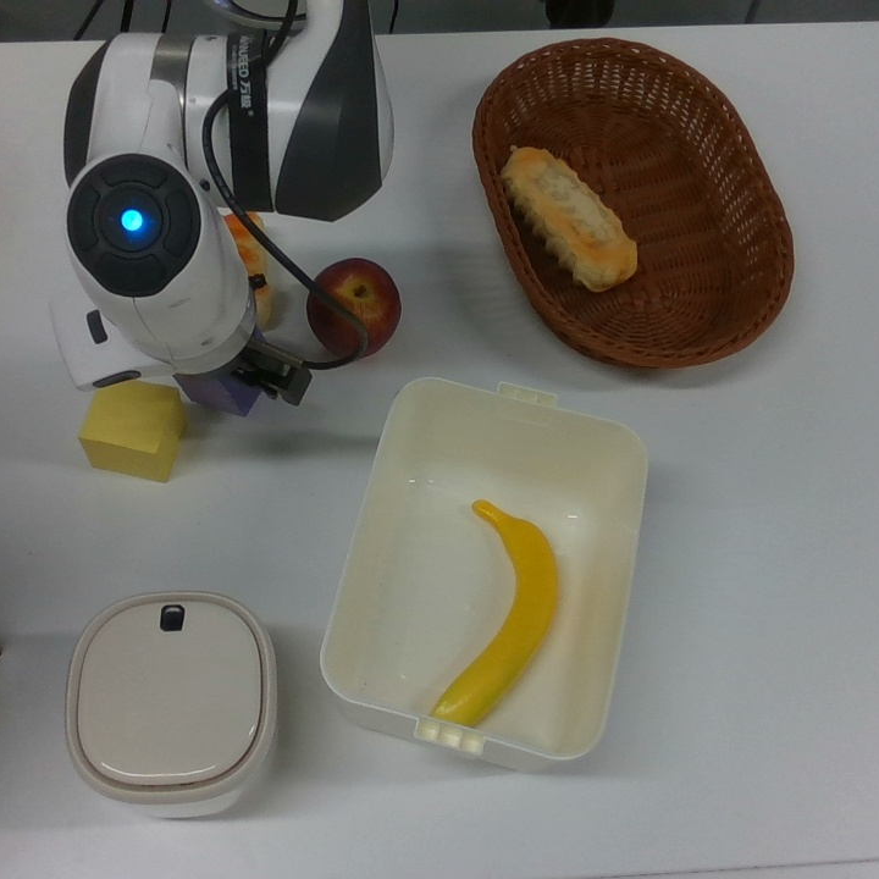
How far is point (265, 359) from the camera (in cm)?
79.2
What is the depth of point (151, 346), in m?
0.658
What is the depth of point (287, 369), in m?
0.788
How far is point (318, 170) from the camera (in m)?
0.601
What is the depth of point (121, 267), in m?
0.552
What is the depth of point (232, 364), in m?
0.755
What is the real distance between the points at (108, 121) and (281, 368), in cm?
25.1
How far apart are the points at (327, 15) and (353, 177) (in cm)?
9.0
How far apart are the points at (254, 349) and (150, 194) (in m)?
0.241
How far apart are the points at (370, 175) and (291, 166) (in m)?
0.047
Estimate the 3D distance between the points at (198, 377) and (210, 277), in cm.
19.2
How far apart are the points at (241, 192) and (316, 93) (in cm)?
7.2
